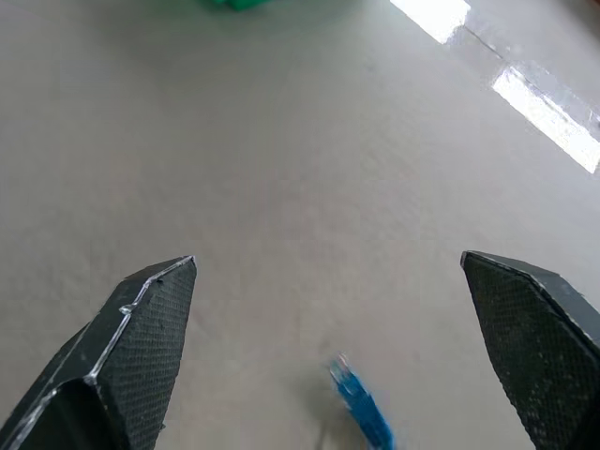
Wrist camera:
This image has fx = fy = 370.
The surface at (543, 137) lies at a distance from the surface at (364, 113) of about 0.13m.
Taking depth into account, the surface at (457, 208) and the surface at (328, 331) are 0.11m apart.
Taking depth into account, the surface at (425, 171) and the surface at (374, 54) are 0.09m apart.
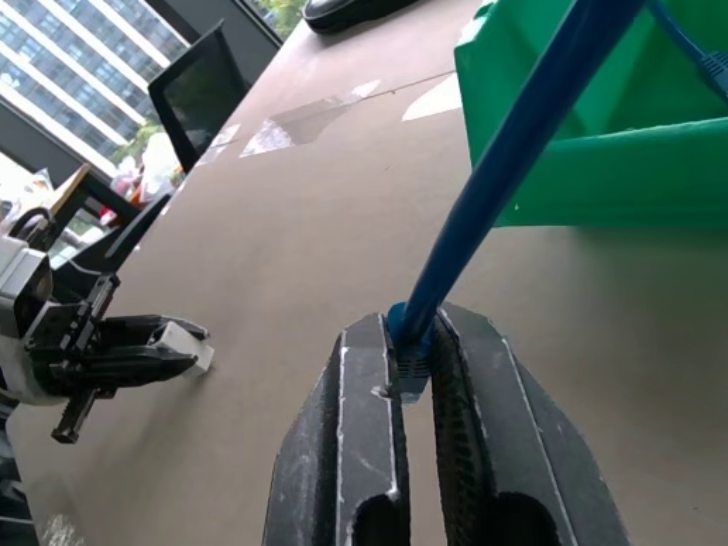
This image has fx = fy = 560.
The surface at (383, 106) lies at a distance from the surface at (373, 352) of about 0.35m.
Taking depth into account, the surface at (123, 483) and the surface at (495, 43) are 0.32m apart.
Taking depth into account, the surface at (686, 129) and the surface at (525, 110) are 0.11m apart.
